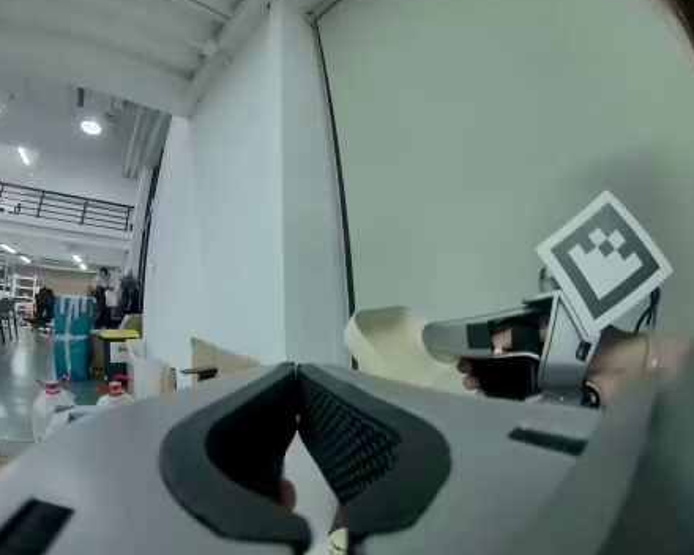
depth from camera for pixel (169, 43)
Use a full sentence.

The camera depth at pixel (169, 43) is 86.5 cm.

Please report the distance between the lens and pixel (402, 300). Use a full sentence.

The z-distance from the camera to pixel (402, 300) is 62.2 cm.

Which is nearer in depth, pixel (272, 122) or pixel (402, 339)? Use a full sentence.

Of pixel (272, 122) and pixel (402, 339), the one in front from the camera's view is pixel (402, 339).

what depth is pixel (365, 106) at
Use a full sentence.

The camera's distance to pixel (365, 106) comes out to 69.9 cm.

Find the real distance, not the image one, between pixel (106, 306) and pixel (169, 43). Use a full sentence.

distance from pixel (106, 306) to pixel (169, 43) is roughly 440.7 cm

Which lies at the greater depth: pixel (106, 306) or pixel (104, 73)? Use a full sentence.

Comparing pixel (106, 306) with pixel (104, 73), the object at greater depth is pixel (106, 306).

